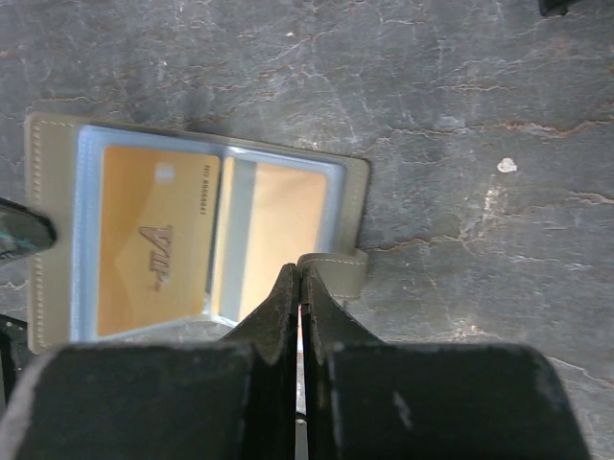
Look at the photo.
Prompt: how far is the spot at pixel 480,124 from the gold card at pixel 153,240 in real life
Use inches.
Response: Approx. 6.0 inches

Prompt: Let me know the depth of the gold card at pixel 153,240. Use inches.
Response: Approx. 6.8 inches

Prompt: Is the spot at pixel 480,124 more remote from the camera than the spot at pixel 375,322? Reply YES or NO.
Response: NO

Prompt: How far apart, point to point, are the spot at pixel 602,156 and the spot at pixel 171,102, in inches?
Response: Approx. 7.8 inches

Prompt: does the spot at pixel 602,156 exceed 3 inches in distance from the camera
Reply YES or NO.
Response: YES

